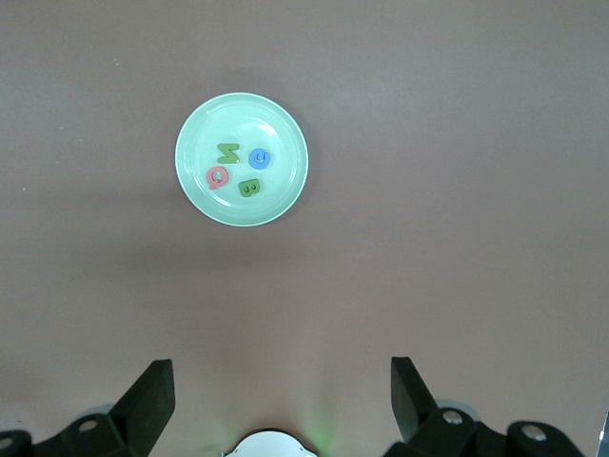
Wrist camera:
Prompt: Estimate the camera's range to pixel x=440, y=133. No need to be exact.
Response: Somewhere near 0.58 m.

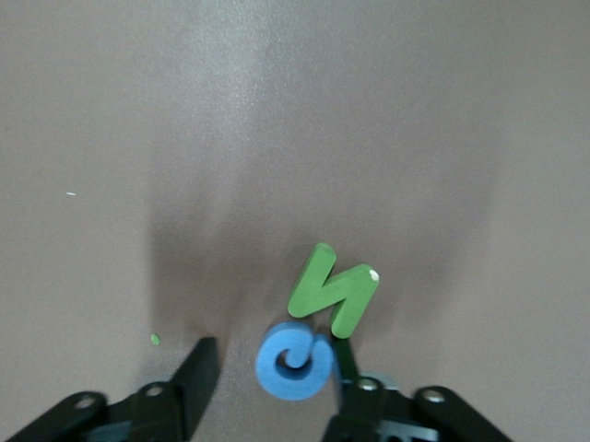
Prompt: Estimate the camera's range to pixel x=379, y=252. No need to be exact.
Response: Somewhere near 0.15 m.

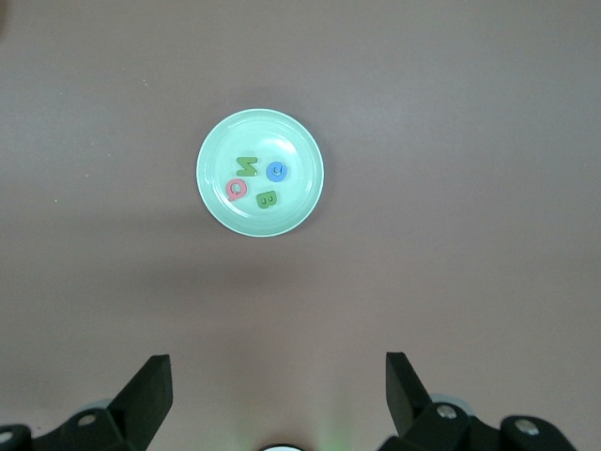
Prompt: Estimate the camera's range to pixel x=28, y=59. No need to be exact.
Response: Somewhere near 0.56 m.

